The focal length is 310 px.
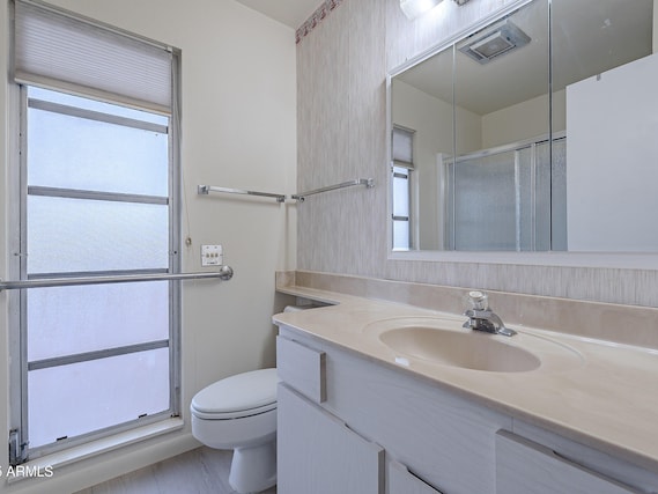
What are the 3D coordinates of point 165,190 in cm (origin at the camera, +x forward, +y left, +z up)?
(164, 83, 29)

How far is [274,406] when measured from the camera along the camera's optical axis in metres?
1.29

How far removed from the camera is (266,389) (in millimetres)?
1358

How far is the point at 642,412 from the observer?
435mm

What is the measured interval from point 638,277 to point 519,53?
75 centimetres

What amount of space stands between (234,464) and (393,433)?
1.00 metres

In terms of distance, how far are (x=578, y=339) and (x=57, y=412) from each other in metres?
1.98

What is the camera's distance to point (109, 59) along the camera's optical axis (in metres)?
1.47

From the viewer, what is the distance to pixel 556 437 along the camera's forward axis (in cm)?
43

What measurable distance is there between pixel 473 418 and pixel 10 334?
170 centimetres

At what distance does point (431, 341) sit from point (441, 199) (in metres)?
0.55

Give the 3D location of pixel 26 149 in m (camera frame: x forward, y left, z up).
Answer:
(1.34, 1.24, 0.40)

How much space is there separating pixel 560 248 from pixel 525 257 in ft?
0.32

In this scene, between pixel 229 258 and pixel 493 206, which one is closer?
pixel 493 206

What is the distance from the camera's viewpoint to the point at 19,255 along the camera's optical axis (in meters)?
1.32

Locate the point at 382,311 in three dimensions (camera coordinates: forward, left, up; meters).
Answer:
(1.17, -0.20, -0.24)

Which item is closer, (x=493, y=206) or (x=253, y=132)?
(x=493, y=206)

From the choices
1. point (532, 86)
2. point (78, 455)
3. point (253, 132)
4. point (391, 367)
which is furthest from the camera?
point (253, 132)

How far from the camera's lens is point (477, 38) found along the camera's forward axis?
1.08m

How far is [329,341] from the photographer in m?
0.82

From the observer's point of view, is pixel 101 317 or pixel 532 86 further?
pixel 101 317

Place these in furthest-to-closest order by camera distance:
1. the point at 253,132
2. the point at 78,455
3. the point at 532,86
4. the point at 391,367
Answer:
the point at 253,132 → the point at 78,455 → the point at 532,86 → the point at 391,367

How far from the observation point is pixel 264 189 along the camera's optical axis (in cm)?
189
